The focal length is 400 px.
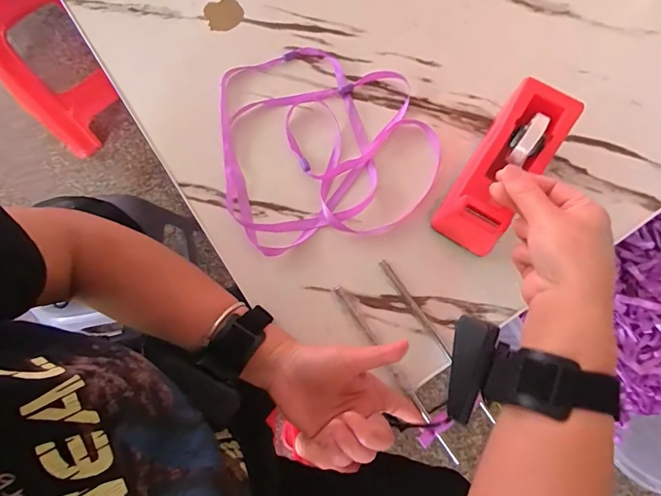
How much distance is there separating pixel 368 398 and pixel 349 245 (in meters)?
0.140

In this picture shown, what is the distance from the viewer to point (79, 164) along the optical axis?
1206 mm

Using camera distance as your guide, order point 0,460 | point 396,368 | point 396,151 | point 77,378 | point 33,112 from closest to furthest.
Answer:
point 0,460, point 77,378, point 396,368, point 396,151, point 33,112

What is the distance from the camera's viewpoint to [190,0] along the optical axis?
0.461 m

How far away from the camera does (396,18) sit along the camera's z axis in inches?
17.47

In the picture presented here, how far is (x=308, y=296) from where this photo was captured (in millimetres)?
380

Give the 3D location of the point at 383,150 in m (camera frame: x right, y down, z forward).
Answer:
(0.055, -0.101, 0.410)

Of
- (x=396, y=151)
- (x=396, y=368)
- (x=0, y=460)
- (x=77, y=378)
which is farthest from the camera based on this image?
(x=396, y=151)

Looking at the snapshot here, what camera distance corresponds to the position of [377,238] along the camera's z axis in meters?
0.387

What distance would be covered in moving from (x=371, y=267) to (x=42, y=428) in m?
0.270

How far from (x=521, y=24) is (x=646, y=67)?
143mm

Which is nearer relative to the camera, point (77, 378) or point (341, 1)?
point (77, 378)

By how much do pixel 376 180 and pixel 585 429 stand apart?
0.271 meters

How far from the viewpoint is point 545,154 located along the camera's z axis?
0.343 meters

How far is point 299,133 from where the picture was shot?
1.370 feet

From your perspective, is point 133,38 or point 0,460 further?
point 133,38

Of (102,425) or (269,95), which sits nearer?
(102,425)

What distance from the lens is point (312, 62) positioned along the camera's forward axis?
17.29 inches

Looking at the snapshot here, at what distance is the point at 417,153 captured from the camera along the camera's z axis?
0.408m

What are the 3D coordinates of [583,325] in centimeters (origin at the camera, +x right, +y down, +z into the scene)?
(14.6, 4.5, 22.8)

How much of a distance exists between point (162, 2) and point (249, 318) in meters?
0.389

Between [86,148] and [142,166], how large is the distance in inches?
6.80

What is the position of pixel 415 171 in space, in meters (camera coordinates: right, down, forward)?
(0.087, -0.078, 0.404)
